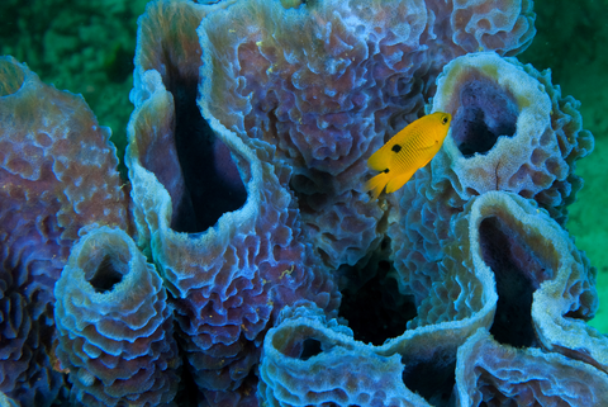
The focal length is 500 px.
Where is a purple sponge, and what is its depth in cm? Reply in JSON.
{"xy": [115, 325], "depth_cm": 35.3}
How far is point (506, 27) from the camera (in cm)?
50.0
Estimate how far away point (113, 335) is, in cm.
35.2
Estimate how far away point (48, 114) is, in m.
0.42
